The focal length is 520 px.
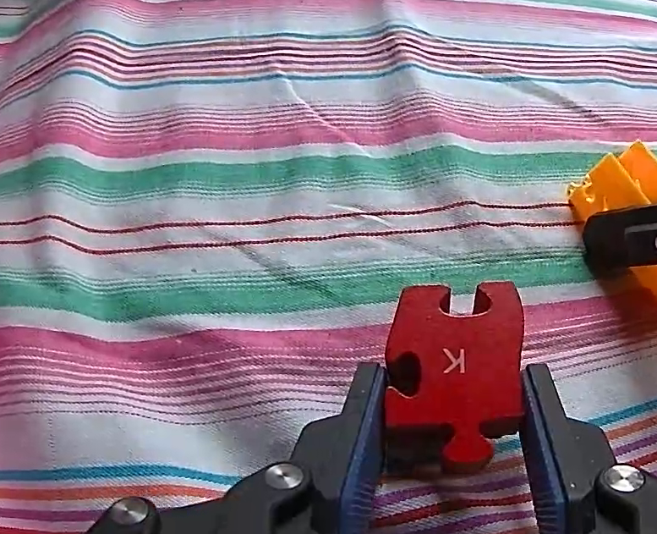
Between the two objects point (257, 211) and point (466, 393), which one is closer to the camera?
point (466, 393)

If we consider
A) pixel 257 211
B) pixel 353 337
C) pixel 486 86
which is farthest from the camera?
pixel 486 86

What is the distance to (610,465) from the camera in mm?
76

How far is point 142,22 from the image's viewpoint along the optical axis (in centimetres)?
21.6

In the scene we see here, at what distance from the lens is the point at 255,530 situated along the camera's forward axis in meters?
0.071

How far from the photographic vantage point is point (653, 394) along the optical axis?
0.412ft

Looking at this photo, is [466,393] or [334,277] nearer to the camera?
[466,393]

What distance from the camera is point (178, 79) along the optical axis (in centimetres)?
19.4

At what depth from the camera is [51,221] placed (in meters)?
0.147

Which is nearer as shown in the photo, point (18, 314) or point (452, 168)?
point (18, 314)

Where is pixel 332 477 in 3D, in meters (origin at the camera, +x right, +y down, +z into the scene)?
(-0.001, 0.035, 0.083)

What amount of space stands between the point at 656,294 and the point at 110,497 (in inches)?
6.55

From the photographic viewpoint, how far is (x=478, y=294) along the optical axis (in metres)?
0.126

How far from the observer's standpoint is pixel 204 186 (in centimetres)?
16.4

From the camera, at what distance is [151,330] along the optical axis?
136 mm

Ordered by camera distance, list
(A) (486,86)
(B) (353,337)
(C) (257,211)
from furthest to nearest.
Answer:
(A) (486,86) → (C) (257,211) → (B) (353,337)

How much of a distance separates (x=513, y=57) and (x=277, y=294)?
15.7 cm

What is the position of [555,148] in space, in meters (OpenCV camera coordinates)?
(0.085, -0.045, 0.180)

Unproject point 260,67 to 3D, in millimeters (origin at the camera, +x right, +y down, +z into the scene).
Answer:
(-30, -79, 199)

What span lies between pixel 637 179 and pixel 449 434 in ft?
0.340

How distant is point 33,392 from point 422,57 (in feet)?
0.613

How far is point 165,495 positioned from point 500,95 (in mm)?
187

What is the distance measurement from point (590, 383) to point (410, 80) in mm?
130
